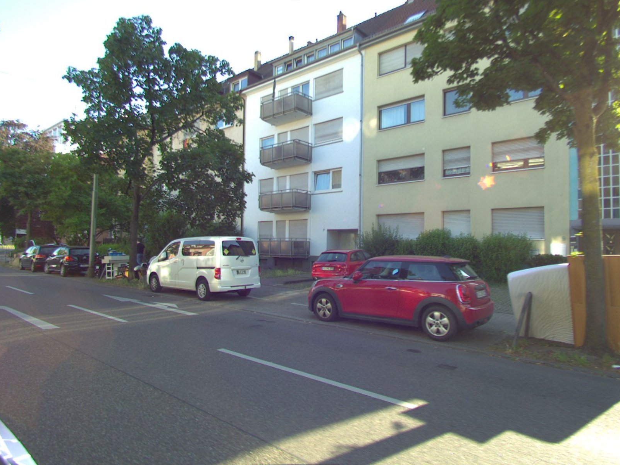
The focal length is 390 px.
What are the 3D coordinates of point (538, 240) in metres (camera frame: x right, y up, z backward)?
(8.84, -0.30, -15.30)

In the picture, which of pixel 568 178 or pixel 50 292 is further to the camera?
pixel 568 178

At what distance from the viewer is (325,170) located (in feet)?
73.3

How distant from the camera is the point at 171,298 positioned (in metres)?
11.8

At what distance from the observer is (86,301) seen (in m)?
10.4

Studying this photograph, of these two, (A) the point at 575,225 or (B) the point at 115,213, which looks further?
(B) the point at 115,213

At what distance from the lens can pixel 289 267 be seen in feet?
77.5

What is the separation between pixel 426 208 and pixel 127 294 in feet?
42.9

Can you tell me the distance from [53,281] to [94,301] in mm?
8234

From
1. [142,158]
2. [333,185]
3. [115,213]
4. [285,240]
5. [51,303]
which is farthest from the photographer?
[115,213]

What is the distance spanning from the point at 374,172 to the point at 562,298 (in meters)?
14.1

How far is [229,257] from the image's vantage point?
10.9 m

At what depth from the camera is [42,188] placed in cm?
2457

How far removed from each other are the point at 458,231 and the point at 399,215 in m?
2.95

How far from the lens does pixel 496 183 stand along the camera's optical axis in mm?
16307

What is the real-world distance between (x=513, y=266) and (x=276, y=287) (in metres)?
8.98

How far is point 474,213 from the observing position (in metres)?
16.8

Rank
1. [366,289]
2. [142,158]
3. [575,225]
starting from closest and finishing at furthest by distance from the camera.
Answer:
[366,289], [142,158], [575,225]

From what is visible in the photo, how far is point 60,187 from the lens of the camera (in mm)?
24248

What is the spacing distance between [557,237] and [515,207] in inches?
72.9

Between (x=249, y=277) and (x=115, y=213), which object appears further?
(x=115, y=213)

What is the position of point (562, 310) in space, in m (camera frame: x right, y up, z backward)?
(4.22, -1.27, -6.60)

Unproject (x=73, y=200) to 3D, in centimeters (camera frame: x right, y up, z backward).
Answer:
(-1561, 203, -2498)
